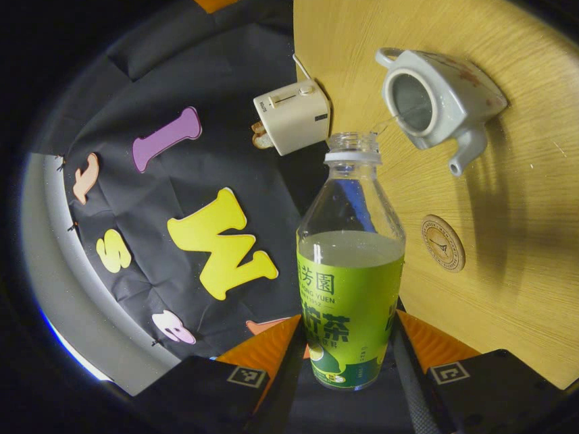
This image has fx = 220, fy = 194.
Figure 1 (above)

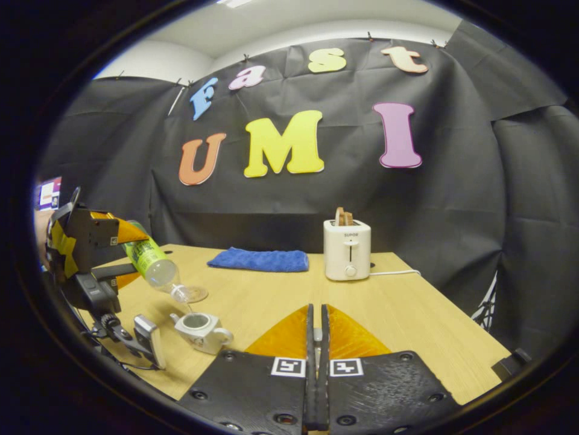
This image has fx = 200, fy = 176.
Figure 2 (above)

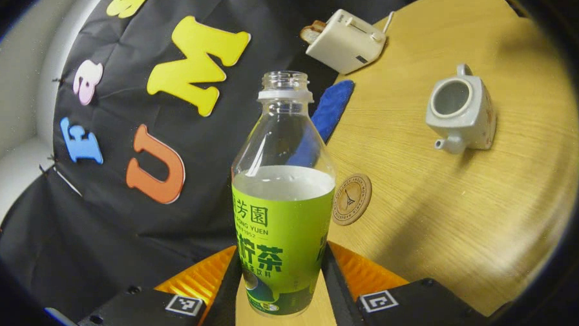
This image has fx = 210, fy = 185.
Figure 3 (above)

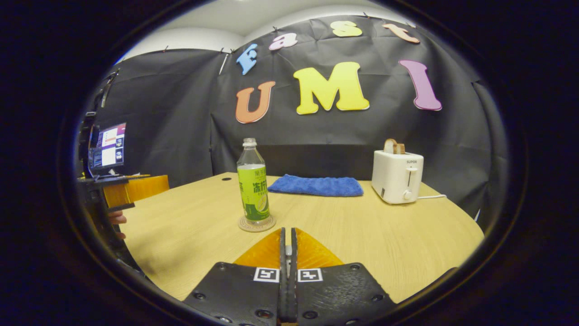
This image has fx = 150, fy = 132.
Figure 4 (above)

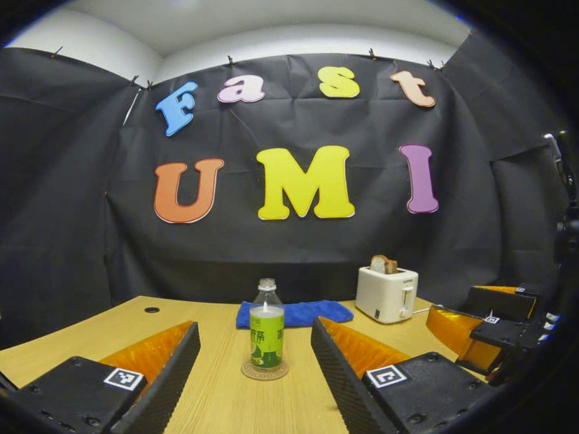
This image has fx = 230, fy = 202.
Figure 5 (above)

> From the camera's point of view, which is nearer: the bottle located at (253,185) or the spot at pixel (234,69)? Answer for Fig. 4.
The bottle located at (253,185), it seems.
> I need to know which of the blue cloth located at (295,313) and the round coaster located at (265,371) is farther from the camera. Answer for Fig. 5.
My answer is the blue cloth.
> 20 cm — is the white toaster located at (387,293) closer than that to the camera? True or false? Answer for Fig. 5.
False.
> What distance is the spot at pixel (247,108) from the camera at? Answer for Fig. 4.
Somewhere near 84.1 cm.
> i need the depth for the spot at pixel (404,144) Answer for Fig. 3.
Roughly 25.6 cm from the viewpoint.
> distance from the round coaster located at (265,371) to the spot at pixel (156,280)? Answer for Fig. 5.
About 59.3 cm apart.
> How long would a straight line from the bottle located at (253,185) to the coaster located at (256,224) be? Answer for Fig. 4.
It comes to 10.4 cm.
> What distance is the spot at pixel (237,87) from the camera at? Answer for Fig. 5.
86.7 cm, roughly.
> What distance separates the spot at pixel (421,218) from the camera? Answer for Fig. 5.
It's roughly 74.8 cm from the lens.
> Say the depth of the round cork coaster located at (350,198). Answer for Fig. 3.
The camera is 31.2 cm from the round cork coaster located at (350,198).
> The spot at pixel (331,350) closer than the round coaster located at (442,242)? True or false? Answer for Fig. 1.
True.
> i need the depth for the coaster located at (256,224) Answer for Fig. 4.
Depth: 29.3 cm.
